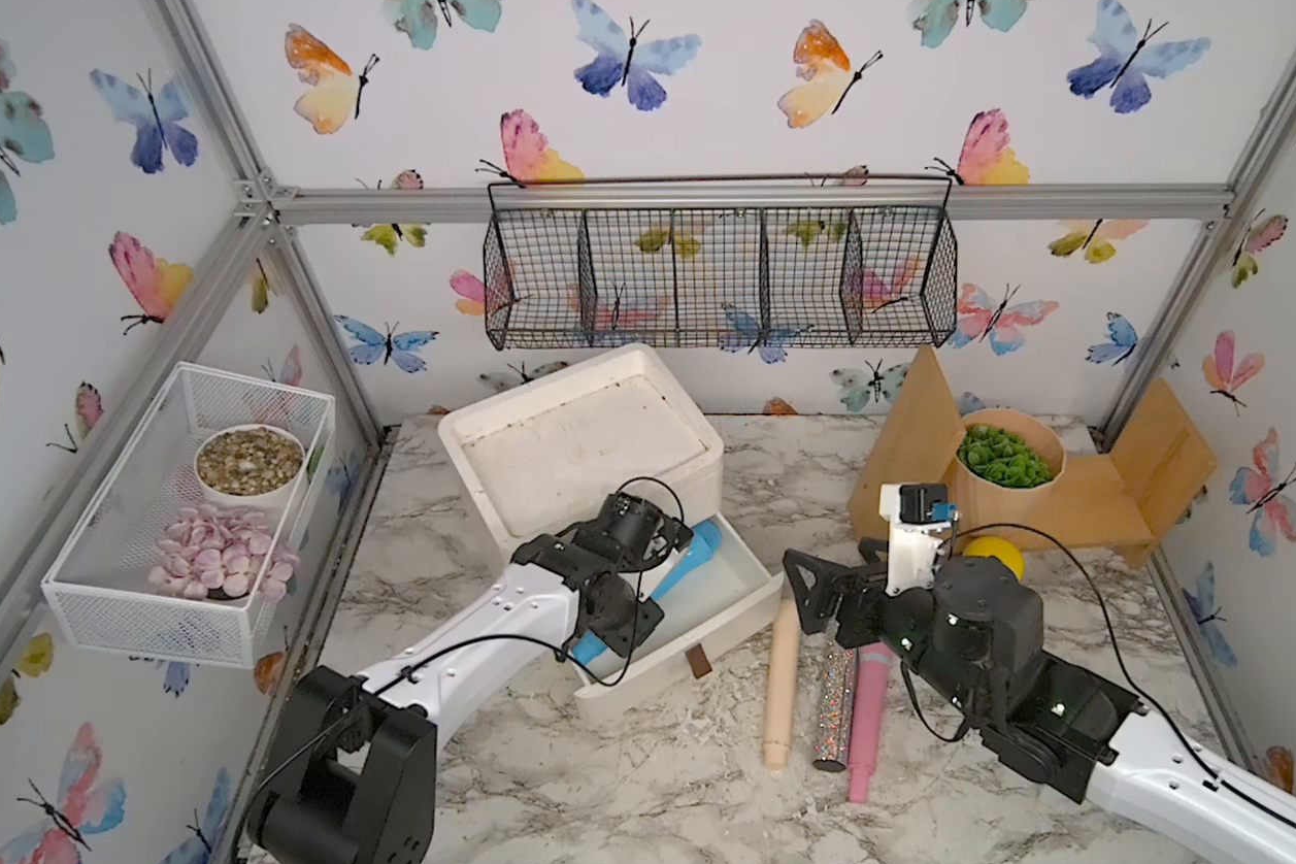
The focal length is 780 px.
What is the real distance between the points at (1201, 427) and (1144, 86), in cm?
39.4
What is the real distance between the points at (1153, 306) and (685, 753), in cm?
88.7
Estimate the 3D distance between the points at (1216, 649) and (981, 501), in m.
0.41
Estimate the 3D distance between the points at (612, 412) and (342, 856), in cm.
57.6
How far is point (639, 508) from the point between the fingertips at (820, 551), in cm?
17.3
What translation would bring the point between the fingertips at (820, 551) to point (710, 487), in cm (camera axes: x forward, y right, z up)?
14.9, -10.1, 6.4
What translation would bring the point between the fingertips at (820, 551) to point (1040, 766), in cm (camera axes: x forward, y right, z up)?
-20.5, 11.8, -13.4
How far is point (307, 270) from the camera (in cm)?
102.8
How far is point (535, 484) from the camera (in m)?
0.85
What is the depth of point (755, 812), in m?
0.86
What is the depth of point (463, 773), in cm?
89.2
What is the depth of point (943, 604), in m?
0.53
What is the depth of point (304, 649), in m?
1.05
